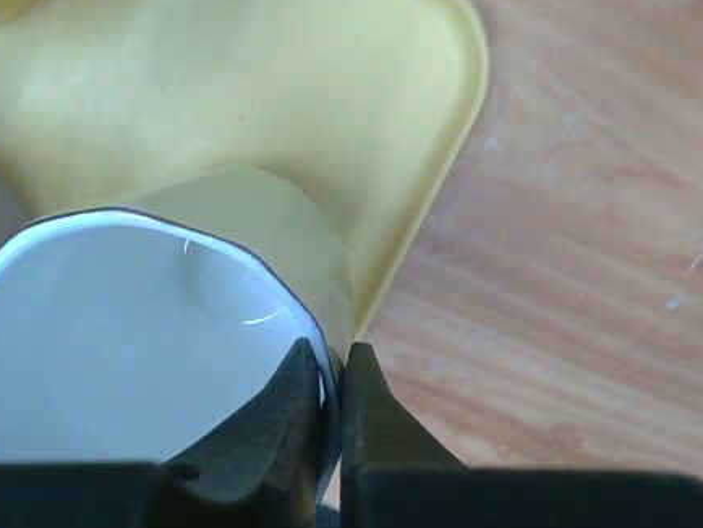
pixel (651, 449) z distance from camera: 27 cm
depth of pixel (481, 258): 24 cm
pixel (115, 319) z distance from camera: 17 cm
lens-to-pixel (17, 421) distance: 14 cm
